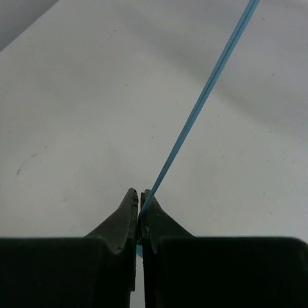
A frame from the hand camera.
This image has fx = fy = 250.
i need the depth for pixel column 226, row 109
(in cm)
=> Close to 33.0 cm.
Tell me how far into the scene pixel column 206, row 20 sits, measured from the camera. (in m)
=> Depth: 0.395 m.
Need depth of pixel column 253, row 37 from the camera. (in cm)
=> It's roughly 36.3 cm from the lens.
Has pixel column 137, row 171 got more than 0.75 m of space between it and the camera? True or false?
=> false
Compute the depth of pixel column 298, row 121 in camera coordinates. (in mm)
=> Pixel column 298, row 121 sits about 303 mm away.
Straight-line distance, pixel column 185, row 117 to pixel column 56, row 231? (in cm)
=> Around 22.3 cm, point to point.
